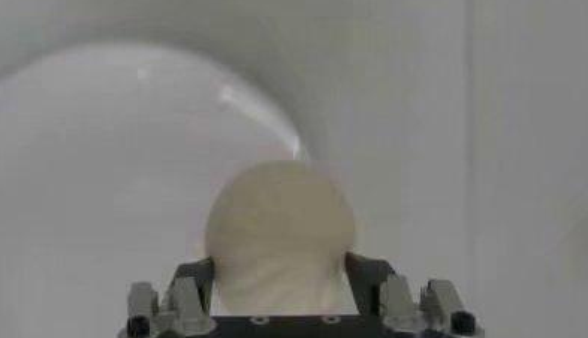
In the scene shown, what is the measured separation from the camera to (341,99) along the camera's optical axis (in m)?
0.470

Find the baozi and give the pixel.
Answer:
(280, 232)

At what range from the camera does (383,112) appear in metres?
0.490

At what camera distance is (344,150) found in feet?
1.545

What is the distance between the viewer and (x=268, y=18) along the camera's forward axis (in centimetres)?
43.8

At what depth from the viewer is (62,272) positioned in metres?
0.359

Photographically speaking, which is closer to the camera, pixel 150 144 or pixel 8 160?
pixel 8 160

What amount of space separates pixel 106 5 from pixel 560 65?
394 millimetres

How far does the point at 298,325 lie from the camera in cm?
16.1

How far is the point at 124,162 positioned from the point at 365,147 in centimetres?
22.6

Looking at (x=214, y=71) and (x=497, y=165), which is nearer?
(x=214, y=71)

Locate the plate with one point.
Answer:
(63, 217)

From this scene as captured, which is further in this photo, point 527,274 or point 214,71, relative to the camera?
point 527,274

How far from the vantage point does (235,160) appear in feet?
1.358

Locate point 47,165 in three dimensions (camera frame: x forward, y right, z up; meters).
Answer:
(0.353, -0.183, 0.003)

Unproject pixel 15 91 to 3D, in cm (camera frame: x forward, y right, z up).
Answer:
(32.8, -19.4, 5.4)

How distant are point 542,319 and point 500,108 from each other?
0.668 feet

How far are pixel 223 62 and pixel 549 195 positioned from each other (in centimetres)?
31.5

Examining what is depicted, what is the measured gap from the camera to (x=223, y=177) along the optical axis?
0.412 meters
